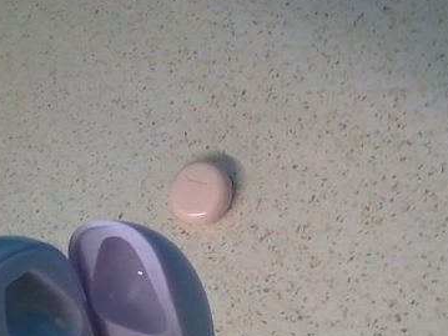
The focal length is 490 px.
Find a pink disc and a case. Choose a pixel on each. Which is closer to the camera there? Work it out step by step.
Pink disc: pixel (204, 192), depth ≈ 35.5 cm
Case: pixel (24, 322), depth ≈ 8.1 cm
Comparison: 8.1 < 35.5
Closer to the camera: case
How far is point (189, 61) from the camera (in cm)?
42.8
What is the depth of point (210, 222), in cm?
35.8
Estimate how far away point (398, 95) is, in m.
0.33
